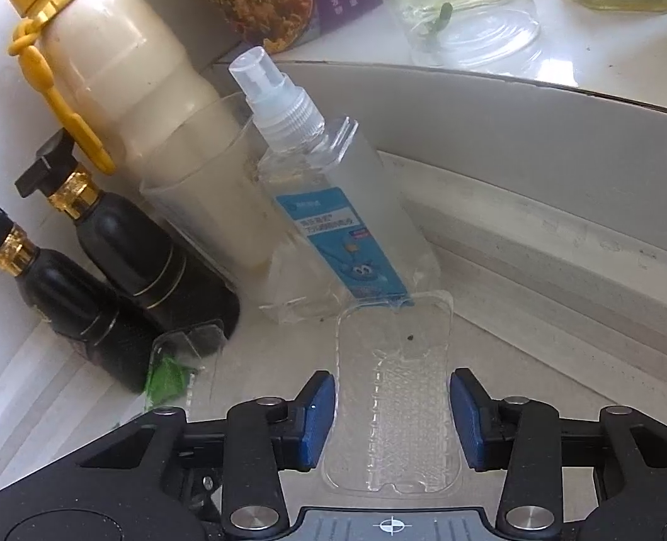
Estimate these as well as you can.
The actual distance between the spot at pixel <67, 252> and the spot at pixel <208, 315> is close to 11.8 centimeters.
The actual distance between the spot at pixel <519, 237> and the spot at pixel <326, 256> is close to 8.6 centimeters.
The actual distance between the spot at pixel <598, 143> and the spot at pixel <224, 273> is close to 21.8 centimeters.
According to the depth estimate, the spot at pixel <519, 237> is 16.2 centimeters from the camera.
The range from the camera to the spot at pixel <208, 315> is 27.1 centimeters.
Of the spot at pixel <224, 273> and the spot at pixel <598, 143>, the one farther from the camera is the spot at pixel <224, 273>.
